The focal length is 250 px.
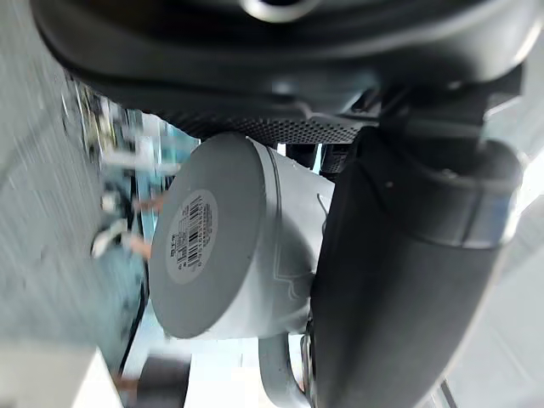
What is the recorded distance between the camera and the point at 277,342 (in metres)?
0.080

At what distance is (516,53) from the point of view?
0.042m

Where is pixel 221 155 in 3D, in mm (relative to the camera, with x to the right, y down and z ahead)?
(-22, -21, 88)

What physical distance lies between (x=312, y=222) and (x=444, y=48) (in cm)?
4.9

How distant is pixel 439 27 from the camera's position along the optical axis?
0.125ft

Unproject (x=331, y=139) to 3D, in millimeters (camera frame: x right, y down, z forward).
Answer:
(17, -26, 87)

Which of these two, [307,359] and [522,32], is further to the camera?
[307,359]

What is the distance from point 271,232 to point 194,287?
32mm

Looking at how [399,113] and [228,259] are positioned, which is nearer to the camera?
[399,113]

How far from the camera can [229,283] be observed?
6.8cm

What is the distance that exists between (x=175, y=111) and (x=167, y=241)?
0.053 meters

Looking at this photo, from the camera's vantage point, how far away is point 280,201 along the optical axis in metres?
0.071

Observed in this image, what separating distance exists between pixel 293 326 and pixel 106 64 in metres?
0.079

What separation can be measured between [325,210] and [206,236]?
39 millimetres

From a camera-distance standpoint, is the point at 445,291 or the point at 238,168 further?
the point at 238,168

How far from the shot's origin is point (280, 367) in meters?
0.080

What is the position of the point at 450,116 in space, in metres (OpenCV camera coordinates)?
(0.031, -0.019, 0.047)

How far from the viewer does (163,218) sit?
0.337 feet

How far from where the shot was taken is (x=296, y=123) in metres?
0.080

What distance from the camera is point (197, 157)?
99mm

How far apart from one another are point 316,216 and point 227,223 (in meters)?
0.027
